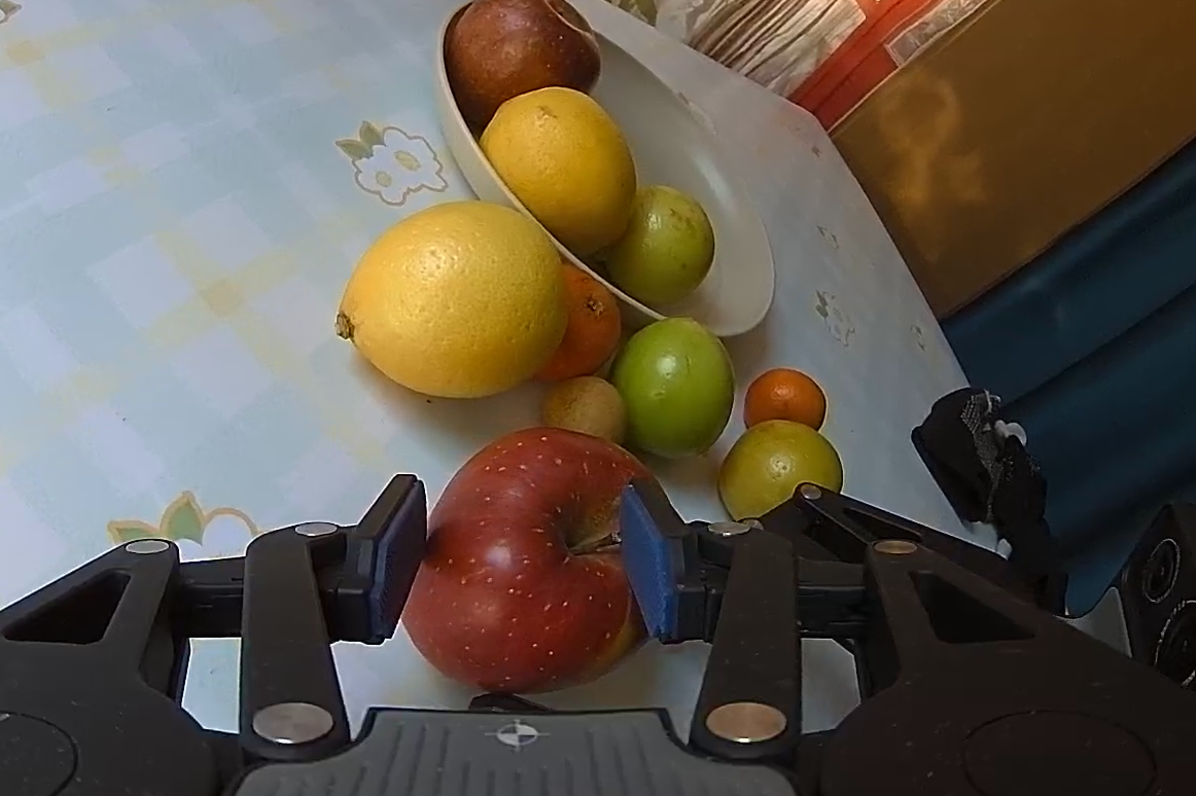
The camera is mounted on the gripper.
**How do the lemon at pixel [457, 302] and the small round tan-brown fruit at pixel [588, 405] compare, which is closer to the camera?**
The lemon

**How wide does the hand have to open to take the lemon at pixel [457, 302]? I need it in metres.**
About 0.051 m

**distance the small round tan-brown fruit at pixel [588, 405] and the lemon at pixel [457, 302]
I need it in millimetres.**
About 59 mm

